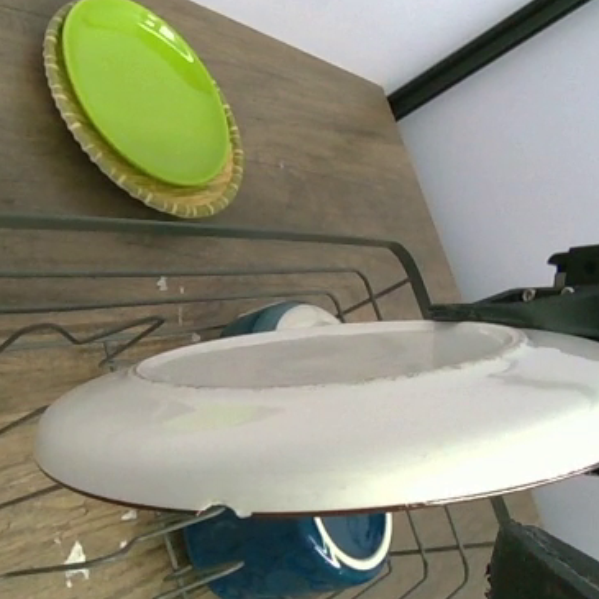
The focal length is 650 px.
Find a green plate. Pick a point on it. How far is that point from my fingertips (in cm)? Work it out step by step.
Where the fingertips would meet: at (230, 566), depth ≈ 9.5 cm
Green plate: at (145, 89), depth ≈ 47.6 cm
Ahead = object depth - fingertip depth = 47.6 - 9.5 = 38.1 cm
Right of the fingertips ≈ -6.1 cm
Down from the fingertips ≈ -21.5 cm
Distance = √(ahead² + right² + down²) = √(38.1² + (-6.1)² + (-21.5)²) = 44.2 cm
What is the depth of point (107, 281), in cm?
41.3
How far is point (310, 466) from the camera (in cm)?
13.6
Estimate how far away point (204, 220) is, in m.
0.502
